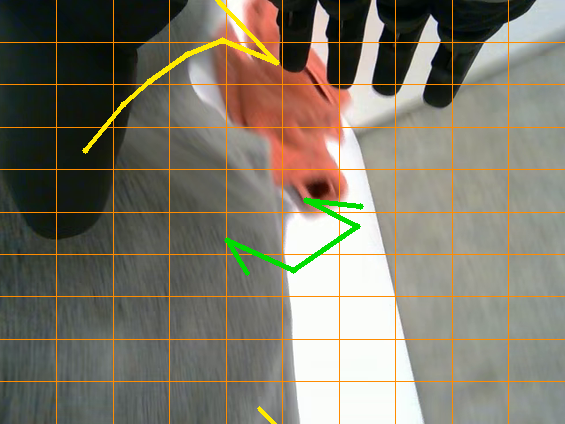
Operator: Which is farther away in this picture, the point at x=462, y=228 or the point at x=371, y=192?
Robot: The point at x=371, y=192 is the farther one.
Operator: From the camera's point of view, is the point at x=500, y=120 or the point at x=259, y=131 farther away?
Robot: Looks like the point at x=500, y=120.
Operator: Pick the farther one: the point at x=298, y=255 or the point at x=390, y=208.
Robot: The point at x=390, y=208 is deeper.
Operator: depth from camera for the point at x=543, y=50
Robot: Its depth is about 0.720m.
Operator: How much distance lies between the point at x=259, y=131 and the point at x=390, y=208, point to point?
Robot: It's about 0.477m.
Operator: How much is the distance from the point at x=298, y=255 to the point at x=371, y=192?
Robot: Just about 0.494m.
